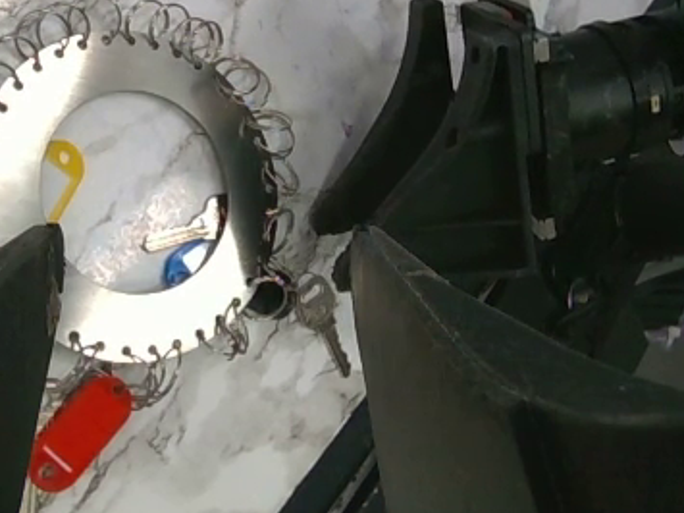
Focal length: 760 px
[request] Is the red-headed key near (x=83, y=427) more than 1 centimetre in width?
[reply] yes
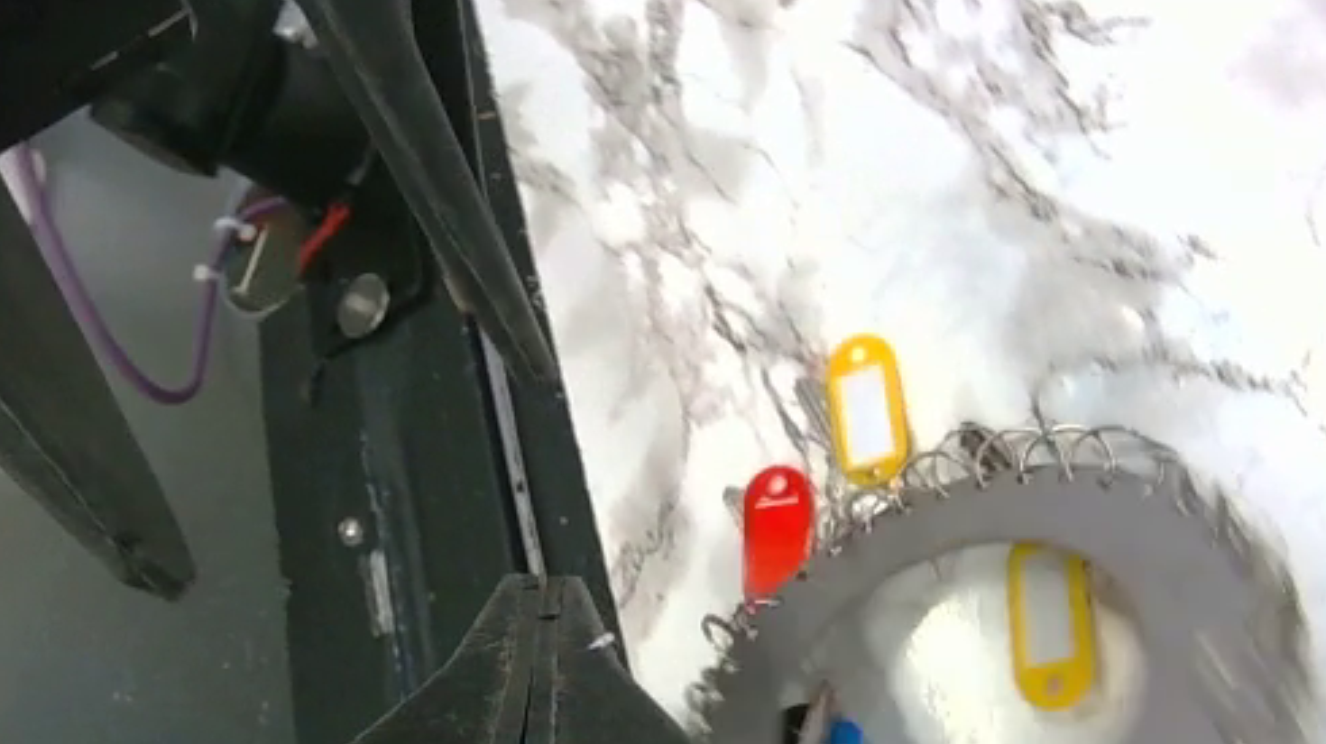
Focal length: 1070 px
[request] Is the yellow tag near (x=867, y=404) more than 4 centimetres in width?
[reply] no
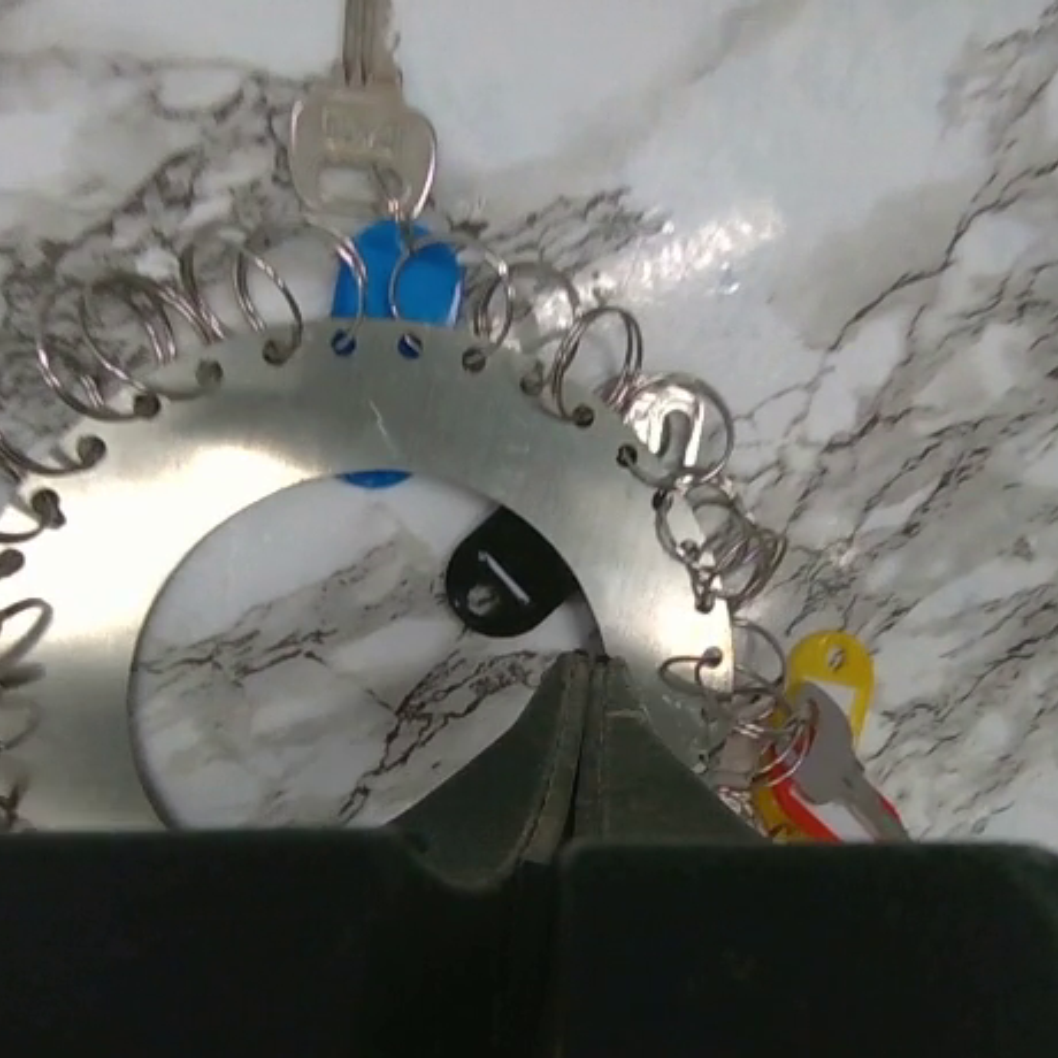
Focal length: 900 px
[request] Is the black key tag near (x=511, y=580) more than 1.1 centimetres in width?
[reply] yes
